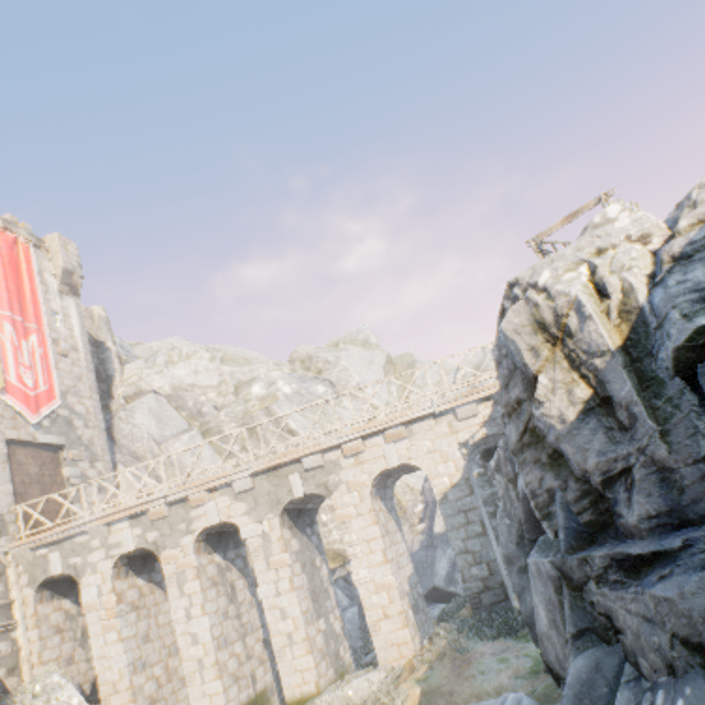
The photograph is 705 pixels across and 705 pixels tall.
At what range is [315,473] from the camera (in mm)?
18347

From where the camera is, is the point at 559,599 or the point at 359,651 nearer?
the point at 559,599

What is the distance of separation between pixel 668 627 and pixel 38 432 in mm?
23298

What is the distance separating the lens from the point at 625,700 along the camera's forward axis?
7.86m

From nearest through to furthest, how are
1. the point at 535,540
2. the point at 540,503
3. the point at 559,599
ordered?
the point at 559,599
the point at 540,503
the point at 535,540

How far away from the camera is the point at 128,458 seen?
98.9ft

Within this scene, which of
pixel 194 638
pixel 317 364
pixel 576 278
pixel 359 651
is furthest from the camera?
pixel 317 364

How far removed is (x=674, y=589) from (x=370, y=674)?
1159cm

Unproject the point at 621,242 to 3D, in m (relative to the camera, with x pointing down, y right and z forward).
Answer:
(-1.53, 3.85, 8.66)

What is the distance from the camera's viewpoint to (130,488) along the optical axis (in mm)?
28329

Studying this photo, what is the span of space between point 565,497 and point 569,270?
11.9 feet

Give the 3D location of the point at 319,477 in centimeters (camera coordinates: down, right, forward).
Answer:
(391, -100, 1829)

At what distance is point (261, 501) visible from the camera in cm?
1855

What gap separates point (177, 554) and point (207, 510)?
1677 millimetres

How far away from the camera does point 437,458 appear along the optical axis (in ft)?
57.6

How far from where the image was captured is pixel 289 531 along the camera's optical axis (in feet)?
62.1

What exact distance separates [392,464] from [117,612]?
33.2 ft

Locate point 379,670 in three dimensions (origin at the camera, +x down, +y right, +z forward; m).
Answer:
(8.87, 0.77, 16.10)

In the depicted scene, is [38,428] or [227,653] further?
[38,428]

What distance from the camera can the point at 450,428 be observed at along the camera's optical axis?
58.0ft

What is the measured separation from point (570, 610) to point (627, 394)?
12.3 feet

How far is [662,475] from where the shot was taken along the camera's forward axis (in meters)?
7.48

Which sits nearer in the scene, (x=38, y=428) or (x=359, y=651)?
(x=38, y=428)
